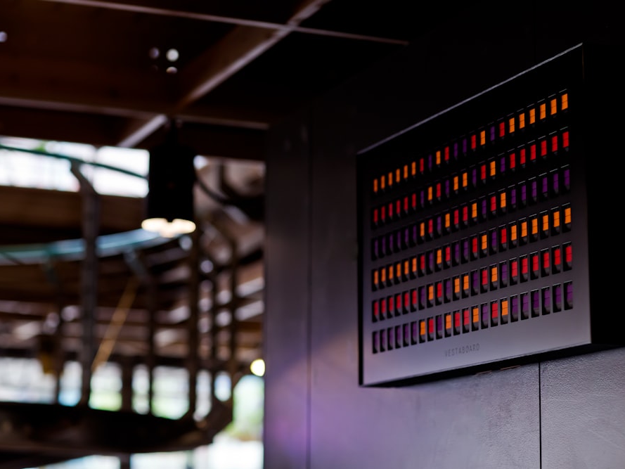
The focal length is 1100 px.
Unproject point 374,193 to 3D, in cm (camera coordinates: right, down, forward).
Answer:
(17, -11, 307)

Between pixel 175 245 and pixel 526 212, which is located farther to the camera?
pixel 175 245

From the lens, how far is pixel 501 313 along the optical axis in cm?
240

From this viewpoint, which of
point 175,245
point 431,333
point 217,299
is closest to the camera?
point 431,333

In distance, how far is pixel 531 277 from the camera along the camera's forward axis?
2308 mm

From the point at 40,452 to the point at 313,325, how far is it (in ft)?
11.5

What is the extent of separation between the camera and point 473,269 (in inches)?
99.6

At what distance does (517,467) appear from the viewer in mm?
2493

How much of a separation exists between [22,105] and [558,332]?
3.23 meters

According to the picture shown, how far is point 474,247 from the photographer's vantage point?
8.35ft

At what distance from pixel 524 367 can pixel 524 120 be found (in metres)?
0.57

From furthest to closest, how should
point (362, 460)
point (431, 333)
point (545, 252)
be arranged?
point (362, 460) > point (431, 333) > point (545, 252)

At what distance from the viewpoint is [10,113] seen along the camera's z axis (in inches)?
192

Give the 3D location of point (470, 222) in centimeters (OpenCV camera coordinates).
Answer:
(37, -3, 257)

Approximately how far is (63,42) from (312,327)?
1.61m

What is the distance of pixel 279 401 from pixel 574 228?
1896 mm

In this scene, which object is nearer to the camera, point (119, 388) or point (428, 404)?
point (428, 404)

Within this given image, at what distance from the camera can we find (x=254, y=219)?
8.59m

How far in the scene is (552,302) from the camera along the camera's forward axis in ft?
7.29

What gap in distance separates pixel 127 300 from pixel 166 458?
3316mm

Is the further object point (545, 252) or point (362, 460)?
point (362, 460)

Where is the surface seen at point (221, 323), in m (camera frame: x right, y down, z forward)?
(-1.18, 1.16, 14.29)

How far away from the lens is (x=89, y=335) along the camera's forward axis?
642 cm
